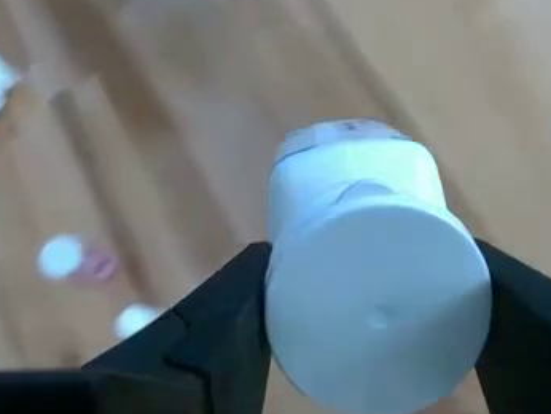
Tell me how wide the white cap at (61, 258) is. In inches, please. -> around 1.1 in
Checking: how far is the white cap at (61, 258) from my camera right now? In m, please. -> around 0.333 m
